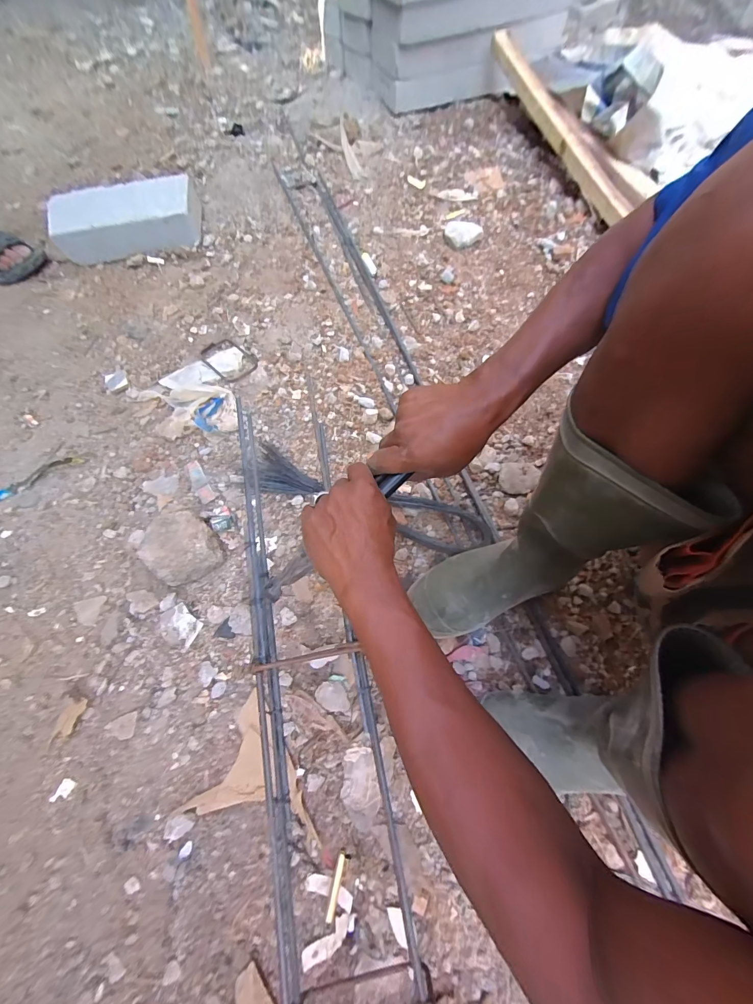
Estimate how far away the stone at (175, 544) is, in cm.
54.9
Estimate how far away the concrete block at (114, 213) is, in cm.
86.8
